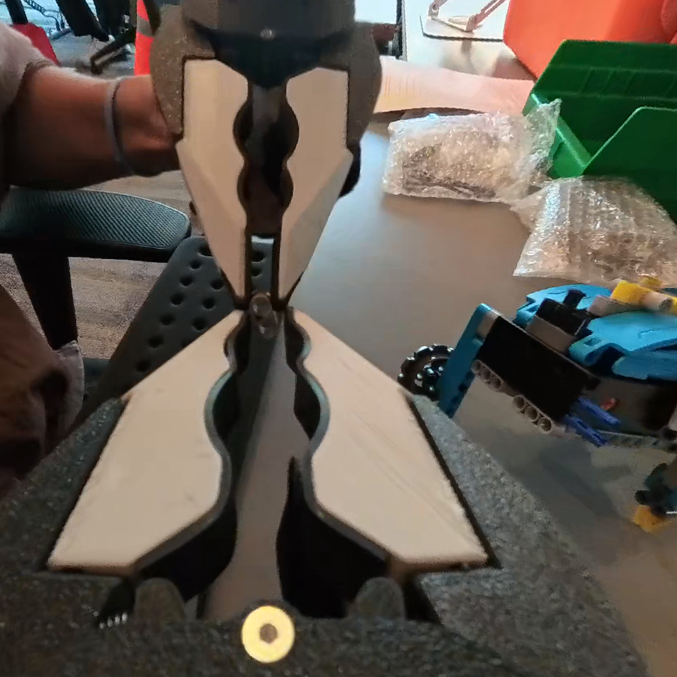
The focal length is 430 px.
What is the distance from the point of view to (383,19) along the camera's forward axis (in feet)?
3.398

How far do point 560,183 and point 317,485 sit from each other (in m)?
0.434

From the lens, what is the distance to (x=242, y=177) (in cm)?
15.2

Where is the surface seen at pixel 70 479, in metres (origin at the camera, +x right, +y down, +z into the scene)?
(-0.047, 0.025, 0.068)

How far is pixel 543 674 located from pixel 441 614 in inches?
0.47

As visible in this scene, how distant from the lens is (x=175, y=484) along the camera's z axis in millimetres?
70

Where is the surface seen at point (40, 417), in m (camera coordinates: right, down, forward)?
(-0.188, 0.050, 0.243)

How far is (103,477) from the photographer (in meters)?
0.069

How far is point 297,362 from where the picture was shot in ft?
0.413

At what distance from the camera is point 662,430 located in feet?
0.658

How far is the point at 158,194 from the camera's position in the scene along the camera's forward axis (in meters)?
1.657

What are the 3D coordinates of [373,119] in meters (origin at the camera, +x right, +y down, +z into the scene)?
(0.038, -0.296, 0.619)

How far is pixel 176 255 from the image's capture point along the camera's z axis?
33.2 centimetres

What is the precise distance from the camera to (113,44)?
272.6cm
